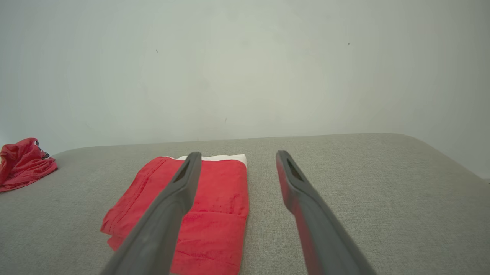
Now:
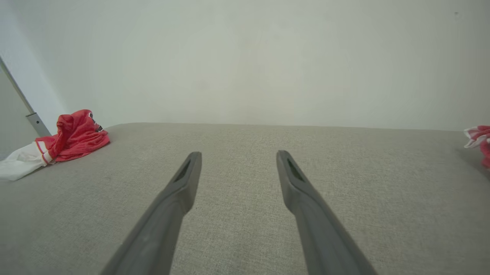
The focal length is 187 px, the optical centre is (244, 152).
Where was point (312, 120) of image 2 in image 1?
[254, 134]
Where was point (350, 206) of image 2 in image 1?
[262, 196]
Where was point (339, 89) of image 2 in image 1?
[271, 107]
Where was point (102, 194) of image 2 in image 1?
[51, 215]
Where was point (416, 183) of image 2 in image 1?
[312, 174]
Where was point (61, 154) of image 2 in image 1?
[5, 184]
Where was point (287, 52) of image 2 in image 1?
[226, 78]
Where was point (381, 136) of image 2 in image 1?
[297, 142]
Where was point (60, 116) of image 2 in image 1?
[4, 146]
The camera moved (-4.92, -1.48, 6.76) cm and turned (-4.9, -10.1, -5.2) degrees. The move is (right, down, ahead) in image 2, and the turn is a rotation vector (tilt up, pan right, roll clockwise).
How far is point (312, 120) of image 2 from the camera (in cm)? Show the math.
Match in image 1: (254, 134)
Lens distortion: small
Without the rotation = (254, 134) rotated by (4.9, 10.1, 5.2) degrees = (290, 120)
Parallax in x = 290 - 312 = -22 px
Pixels from centre = 290 - 244 = 46 px
Depth = (focal length · move right - pixels from centre · move ahead) / parallax = (187 · (-4.92) - 46 · 6.76) / (-22) = (-920.04 - 310.96) / (-22) = -1231 / (-22) = 56.0 cm
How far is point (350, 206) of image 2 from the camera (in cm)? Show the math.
Match in image 1: (262, 196)
Lens distortion: small
Without the rotation = (262, 196) rotated by (4.9, 10.1, 5.2) degrees = (292, 183)
Parallax in x = 292 - 350 = -58 px
Pixels from centre = 292 - 244 = 48 px
Depth = (focal length · move right - pixels from centre · move ahead) / parallax = (187 · (-4.92) - 48 · 6.76) / (-58) = (-920.04 - 324.48) / (-58) = -1244.52 / (-58) = 21.5 cm
